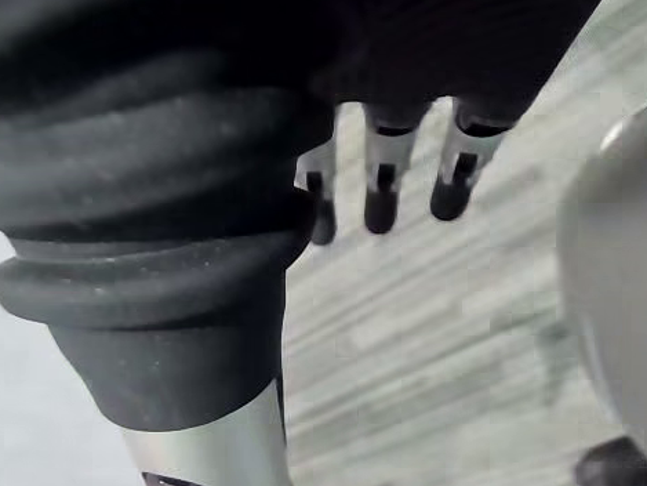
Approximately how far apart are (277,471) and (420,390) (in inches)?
22.32

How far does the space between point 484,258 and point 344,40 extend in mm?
575

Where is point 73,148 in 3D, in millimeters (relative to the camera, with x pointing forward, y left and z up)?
(49, 27, 10)

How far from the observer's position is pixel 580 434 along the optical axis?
0.51 metres

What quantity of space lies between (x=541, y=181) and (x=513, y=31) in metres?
0.55

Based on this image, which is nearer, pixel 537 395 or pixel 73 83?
pixel 73 83

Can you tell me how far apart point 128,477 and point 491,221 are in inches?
24.69

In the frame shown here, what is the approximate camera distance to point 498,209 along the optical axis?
0.58m

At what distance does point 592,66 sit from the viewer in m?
0.54

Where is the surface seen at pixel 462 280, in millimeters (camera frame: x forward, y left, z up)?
(592, -201, -55)

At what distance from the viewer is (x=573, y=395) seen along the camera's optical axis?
1.696 feet

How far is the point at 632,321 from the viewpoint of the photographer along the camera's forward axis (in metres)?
0.12

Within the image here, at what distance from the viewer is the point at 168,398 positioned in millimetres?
69

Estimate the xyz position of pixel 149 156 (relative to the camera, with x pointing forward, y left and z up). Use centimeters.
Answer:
(4.9, 1.9, 0.9)

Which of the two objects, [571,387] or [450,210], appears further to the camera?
[571,387]

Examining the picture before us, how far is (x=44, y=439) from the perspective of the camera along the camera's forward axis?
0.53 meters

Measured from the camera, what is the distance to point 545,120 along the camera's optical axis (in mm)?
559

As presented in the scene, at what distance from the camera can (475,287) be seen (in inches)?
22.95

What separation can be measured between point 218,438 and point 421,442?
61.5cm

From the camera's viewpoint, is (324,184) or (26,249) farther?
(324,184)

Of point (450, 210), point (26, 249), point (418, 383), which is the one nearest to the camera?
point (26, 249)

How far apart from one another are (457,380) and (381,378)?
11.8 centimetres

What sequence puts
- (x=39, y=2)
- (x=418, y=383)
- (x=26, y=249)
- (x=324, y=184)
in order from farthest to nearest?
1. (x=418, y=383)
2. (x=324, y=184)
3. (x=26, y=249)
4. (x=39, y=2)
